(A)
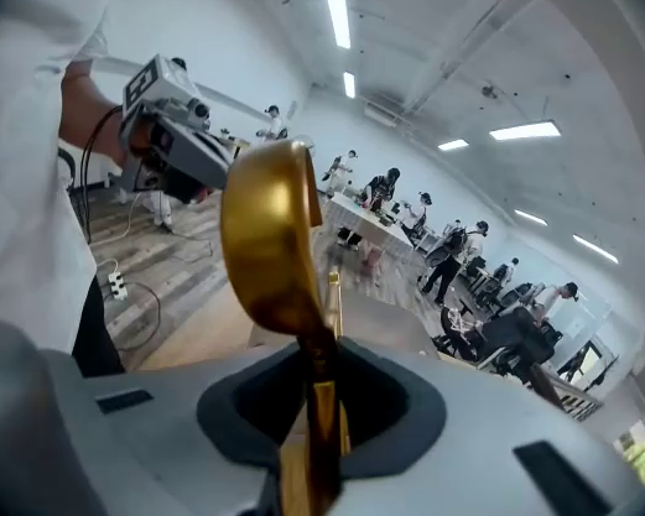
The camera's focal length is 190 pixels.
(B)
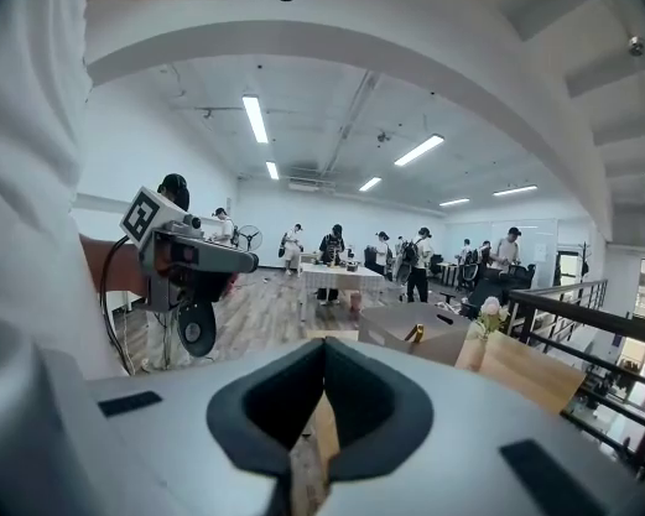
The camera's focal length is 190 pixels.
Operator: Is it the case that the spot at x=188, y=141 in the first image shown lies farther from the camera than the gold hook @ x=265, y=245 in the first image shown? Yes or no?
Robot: Yes.
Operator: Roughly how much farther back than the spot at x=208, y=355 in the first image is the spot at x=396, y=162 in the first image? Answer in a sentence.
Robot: The distance from the camera to the spot at x=396, y=162 in the first image exceeds that to the spot at x=208, y=355 in the first image by 4.10 metres.
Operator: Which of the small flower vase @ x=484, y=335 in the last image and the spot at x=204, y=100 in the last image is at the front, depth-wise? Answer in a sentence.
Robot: From the camera's viewpoint, the closer of the small flower vase @ x=484, y=335 in the last image and the spot at x=204, y=100 in the last image is the small flower vase @ x=484, y=335 in the last image.
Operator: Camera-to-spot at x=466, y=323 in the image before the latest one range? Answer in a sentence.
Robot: The estimated depth of the spot at x=466, y=323 in the image before the latest one from the camera is 1.68 metres.
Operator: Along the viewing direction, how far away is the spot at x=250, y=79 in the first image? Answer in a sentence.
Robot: The spot at x=250, y=79 in the first image sits 2.30 metres from the camera.
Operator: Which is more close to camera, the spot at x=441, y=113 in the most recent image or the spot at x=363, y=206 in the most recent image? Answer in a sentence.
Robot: Between the spot at x=441, y=113 in the most recent image and the spot at x=363, y=206 in the most recent image, the lens is nearest to the spot at x=441, y=113 in the most recent image.
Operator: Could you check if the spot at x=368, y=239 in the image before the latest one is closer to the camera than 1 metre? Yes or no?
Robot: No.
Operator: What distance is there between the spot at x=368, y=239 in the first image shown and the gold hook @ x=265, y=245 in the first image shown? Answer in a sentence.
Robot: The real-world distance between the spot at x=368, y=239 in the first image shown and the gold hook @ x=265, y=245 in the first image shown is approximately 2.31 metres.
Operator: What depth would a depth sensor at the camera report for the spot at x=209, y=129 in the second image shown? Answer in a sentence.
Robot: The spot at x=209, y=129 in the second image shown is at a depth of 2.87 metres.
